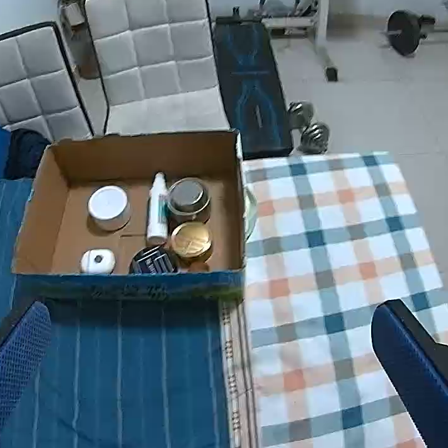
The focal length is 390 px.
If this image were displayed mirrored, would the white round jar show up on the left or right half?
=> right
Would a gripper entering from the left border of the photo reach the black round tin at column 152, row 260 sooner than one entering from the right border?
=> yes
